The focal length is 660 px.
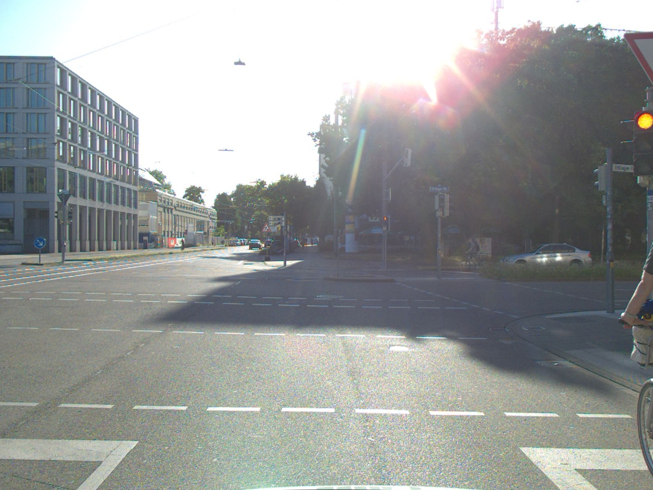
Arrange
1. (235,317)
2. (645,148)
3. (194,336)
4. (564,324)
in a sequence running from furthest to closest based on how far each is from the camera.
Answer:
(235,317) > (564,324) > (194,336) > (645,148)

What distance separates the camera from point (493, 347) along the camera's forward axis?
10301 millimetres

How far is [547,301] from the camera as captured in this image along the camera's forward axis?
17.6m

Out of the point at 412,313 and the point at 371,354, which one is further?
the point at 412,313

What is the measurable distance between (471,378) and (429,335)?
365 centimetres

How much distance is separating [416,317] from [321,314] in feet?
6.70

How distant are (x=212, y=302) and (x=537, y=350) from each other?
888 cm

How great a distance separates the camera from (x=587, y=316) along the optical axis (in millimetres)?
13834

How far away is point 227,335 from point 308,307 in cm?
494

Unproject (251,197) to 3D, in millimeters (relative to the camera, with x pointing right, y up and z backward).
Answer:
(-8976, 5467, -78801)

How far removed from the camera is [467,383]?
756 centimetres

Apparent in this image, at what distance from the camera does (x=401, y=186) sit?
44603 millimetres

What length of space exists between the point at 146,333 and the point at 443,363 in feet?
16.3

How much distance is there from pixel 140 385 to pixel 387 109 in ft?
131

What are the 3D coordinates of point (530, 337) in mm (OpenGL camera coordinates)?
(3520, -1518, -11355)

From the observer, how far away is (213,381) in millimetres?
7545

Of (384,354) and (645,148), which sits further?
(384,354)

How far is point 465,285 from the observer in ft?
74.3

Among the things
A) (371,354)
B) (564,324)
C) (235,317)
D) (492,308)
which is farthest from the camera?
(492,308)

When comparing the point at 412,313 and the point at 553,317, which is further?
the point at 412,313

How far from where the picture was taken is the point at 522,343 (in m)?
10.7

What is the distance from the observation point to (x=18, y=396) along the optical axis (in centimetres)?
664

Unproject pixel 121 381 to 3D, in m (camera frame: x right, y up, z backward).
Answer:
(-2.27, -1.44, -7.33)
